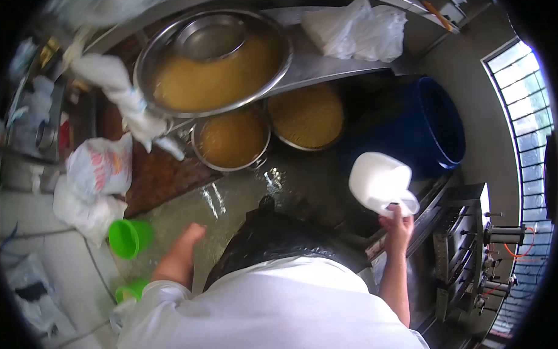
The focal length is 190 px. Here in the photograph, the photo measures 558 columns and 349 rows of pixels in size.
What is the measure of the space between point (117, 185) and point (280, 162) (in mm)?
1243

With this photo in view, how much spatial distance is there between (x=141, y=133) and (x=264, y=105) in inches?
32.07

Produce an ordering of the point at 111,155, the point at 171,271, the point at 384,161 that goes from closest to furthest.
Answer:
the point at 171,271 < the point at 384,161 < the point at 111,155

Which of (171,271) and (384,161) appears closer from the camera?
(171,271)

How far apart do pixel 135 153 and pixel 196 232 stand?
1020mm

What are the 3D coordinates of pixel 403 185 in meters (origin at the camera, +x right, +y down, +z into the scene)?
(0.384, 0.031, 0.482)

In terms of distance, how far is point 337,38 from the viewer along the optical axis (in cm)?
58.3

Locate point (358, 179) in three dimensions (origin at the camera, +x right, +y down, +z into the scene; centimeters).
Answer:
(25.9, 1.4, 57.1)

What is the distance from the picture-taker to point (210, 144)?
3.452ft

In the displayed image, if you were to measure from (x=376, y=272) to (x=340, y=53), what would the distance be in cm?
94.9

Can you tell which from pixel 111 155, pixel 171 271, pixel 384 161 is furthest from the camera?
pixel 111 155

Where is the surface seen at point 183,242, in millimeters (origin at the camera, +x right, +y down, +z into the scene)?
(-289, 207, 487)

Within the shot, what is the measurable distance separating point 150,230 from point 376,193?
1612mm

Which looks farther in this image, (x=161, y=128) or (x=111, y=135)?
(x=111, y=135)

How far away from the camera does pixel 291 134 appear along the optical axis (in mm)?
1141

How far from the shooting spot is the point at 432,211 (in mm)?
714

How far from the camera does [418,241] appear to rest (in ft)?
2.15

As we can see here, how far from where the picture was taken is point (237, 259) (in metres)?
0.34

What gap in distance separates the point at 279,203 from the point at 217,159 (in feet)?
1.99

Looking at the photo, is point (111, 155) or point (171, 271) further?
point (111, 155)

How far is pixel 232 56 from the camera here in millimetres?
532

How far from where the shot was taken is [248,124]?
113.0 cm

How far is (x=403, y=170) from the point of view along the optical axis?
1.550 ft
